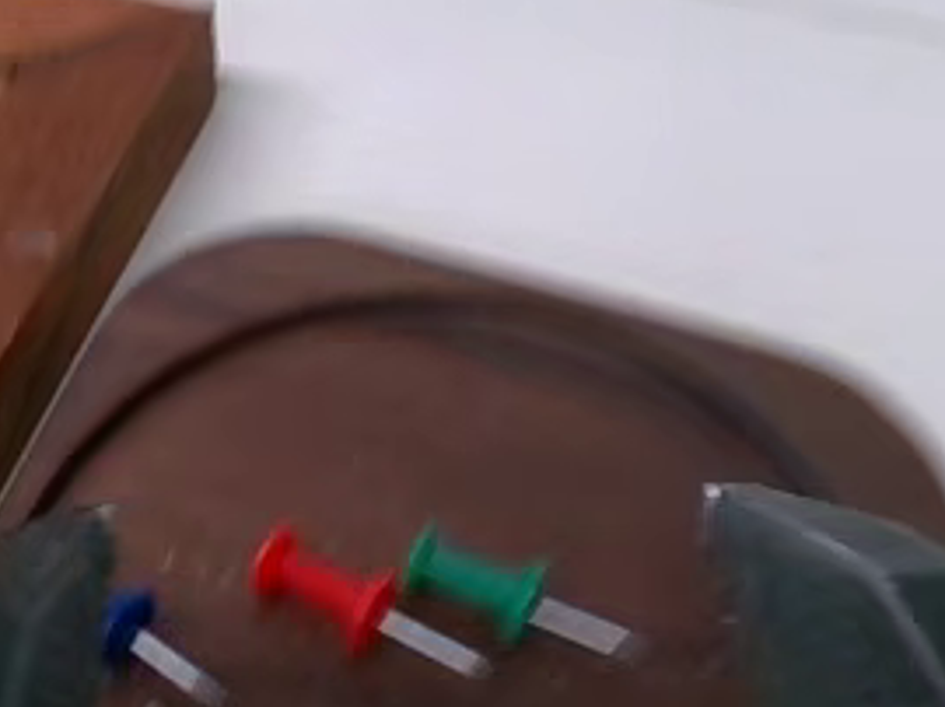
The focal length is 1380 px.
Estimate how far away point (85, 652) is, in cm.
8.9
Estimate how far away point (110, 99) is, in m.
0.165
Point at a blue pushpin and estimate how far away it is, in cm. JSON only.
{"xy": [131, 642], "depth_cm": 13.0}
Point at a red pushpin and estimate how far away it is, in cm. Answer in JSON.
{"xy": [355, 600], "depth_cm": 13.1}
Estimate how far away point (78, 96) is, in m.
0.165
